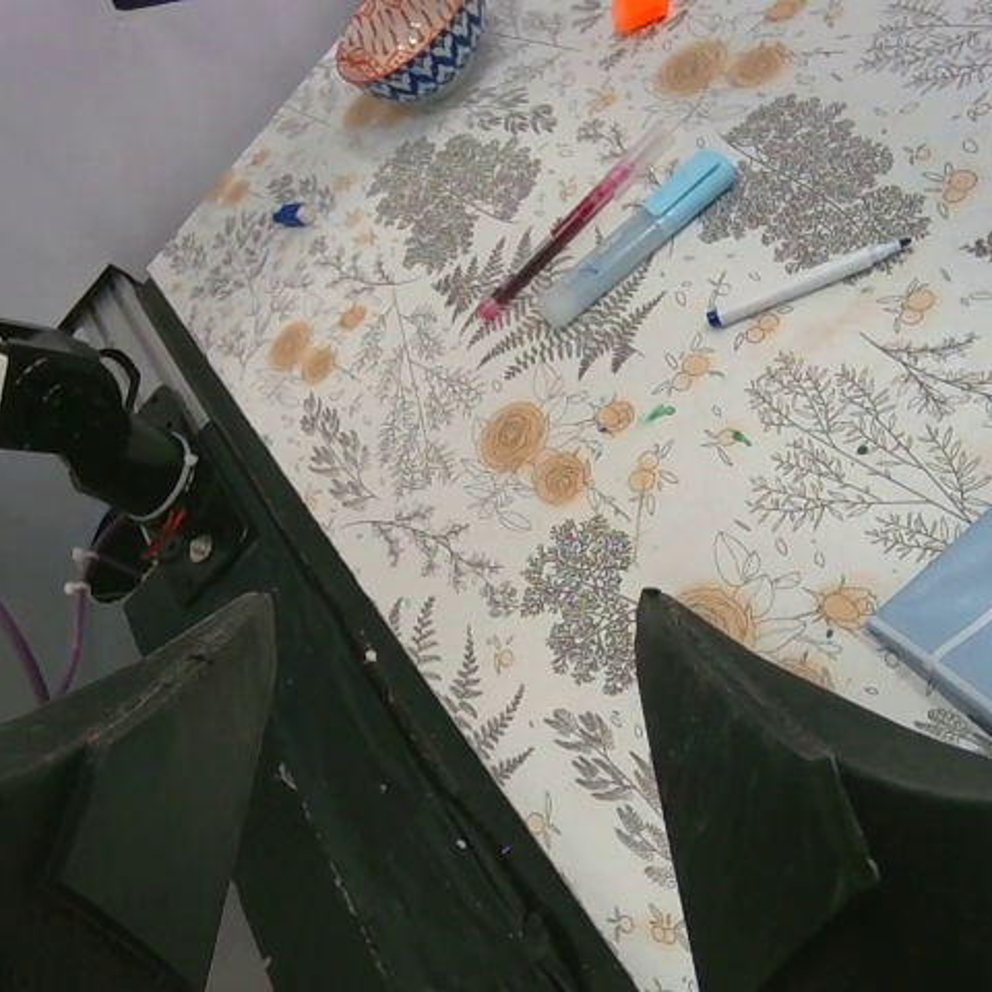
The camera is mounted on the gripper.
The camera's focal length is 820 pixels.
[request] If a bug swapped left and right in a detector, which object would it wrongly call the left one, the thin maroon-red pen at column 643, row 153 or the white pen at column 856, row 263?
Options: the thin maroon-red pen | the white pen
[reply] the white pen
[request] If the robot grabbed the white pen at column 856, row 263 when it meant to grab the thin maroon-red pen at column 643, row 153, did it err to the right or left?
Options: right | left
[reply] right
